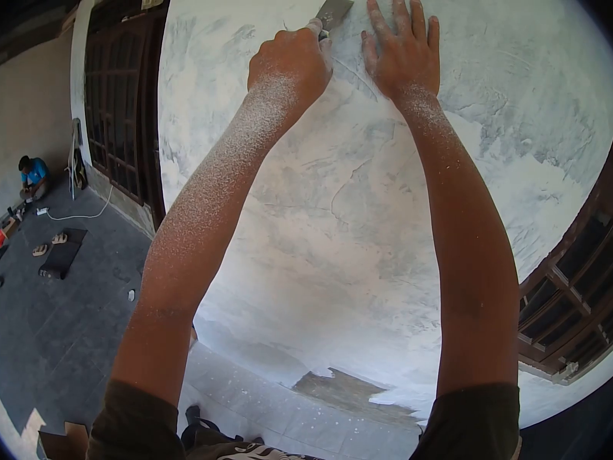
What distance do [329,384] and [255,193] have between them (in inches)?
38.96

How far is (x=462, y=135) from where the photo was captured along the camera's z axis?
264 mm

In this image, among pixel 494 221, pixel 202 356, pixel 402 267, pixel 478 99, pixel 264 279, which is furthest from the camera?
pixel 202 356

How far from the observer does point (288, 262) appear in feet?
1.805

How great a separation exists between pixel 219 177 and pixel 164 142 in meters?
0.457

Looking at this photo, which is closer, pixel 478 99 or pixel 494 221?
pixel 494 221

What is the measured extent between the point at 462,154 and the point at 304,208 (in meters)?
0.304

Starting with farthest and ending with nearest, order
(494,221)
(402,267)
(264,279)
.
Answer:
(264,279)
(402,267)
(494,221)

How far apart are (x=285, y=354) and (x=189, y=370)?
0.832m

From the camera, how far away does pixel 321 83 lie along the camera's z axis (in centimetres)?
19.5

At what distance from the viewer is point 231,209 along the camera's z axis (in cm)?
20.2

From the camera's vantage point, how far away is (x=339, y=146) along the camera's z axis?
0.354 metres

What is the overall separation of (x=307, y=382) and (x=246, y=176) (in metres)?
1.212

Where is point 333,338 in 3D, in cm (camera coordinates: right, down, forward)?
(8.9, 34.2, 68.6)

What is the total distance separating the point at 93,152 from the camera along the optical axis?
5.382ft

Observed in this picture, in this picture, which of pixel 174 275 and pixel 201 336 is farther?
pixel 201 336

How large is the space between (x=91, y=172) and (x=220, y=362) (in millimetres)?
2772

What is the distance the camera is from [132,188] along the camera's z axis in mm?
1502

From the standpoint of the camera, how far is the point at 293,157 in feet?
1.294

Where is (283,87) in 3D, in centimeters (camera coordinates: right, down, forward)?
(-1.9, -12.1, 17.3)

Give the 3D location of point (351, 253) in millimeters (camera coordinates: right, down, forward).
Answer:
(89, 47, 464)

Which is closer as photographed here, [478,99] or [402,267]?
[478,99]

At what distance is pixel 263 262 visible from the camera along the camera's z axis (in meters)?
0.591
